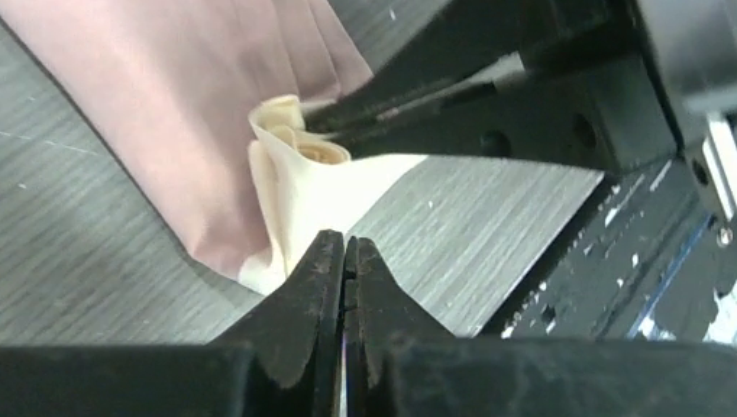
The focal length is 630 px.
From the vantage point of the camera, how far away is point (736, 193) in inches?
4.88

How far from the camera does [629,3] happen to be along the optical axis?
111mm

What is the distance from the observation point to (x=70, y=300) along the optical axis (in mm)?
185

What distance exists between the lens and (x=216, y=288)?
20.9 centimetres

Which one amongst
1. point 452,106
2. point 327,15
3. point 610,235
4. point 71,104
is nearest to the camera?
point 452,106

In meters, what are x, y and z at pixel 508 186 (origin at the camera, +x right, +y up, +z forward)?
(0.062, 0.010, 0.280)

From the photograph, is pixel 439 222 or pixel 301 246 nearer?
pixel 301 246

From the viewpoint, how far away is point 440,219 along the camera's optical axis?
0.259 metres

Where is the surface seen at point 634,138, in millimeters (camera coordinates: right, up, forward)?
(50, 13, 118)

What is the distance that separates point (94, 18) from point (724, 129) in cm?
16.5

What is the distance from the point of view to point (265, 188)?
0.193 m

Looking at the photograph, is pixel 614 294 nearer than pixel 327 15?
No

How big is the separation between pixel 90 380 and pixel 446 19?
0.429 ft

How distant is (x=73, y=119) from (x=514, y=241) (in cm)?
18.6

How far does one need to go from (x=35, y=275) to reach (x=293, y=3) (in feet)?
0.402

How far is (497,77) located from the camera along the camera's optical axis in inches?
5.99

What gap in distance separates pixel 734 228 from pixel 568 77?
11.89 inches

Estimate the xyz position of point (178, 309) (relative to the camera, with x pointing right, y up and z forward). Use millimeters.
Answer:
(-61, -32, 203)

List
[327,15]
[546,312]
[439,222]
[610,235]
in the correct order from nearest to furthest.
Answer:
[327,15]
[439,222]
[546,312]
[610,235]

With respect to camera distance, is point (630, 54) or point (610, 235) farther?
point (610, 235)

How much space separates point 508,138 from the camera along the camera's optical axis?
14.9 cm

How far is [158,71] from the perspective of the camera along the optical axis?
189 millimetres

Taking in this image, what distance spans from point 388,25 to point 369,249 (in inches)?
5.59
